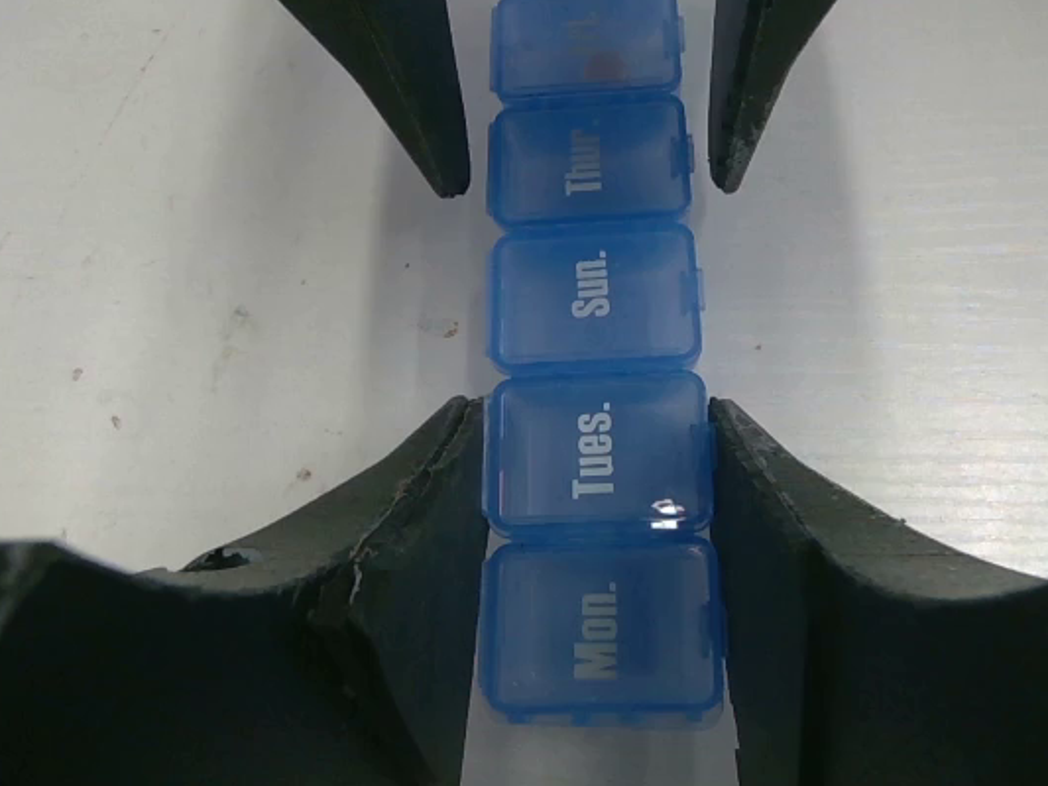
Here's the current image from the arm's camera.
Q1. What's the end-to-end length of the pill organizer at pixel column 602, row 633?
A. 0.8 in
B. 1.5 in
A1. B

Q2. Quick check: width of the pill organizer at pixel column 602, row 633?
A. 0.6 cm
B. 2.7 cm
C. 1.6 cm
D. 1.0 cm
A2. B

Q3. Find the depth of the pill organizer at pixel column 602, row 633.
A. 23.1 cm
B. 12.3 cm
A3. B

